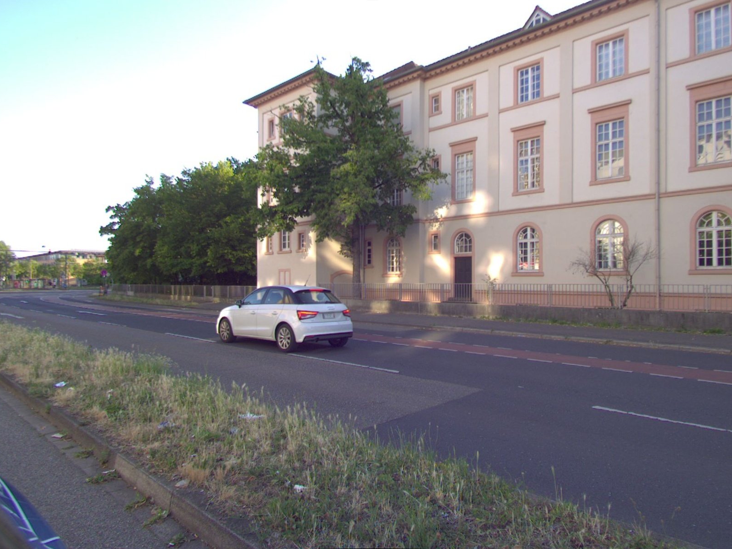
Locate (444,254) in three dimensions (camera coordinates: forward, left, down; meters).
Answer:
(24.41, -4.20, -1.07)

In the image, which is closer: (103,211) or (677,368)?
(677,368)

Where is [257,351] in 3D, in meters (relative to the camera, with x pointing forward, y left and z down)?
(10.12, 2.38, 1.65)

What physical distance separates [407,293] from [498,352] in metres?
15.1

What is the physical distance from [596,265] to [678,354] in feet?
31.6

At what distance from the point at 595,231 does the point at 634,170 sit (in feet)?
8.99

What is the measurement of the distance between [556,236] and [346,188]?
31.5 feet

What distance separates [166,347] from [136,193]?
106ft

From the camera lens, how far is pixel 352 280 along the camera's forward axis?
24.8 m

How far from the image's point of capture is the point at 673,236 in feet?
56.3

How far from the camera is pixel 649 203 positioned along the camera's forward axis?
17739 mm

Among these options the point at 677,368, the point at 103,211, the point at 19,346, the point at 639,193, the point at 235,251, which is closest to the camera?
the point at 677,368

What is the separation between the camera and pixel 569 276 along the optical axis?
1983cm

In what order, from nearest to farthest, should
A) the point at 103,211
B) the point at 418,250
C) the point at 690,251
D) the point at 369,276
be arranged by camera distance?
the point at 690,251, the point at 418,250, the point at 369,276, the point at 103,211

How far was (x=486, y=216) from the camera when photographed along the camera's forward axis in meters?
22.7

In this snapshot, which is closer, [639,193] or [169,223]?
[639,193]

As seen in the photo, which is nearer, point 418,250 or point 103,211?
point 418,250

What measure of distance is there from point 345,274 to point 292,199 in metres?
6.30

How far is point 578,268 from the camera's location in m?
19.6

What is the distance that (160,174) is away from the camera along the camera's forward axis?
40.7 metres

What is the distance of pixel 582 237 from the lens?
19.5 meters

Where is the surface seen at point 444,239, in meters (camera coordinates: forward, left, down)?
(24.39, -4.21, -1.81)

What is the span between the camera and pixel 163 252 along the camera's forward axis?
35349mm
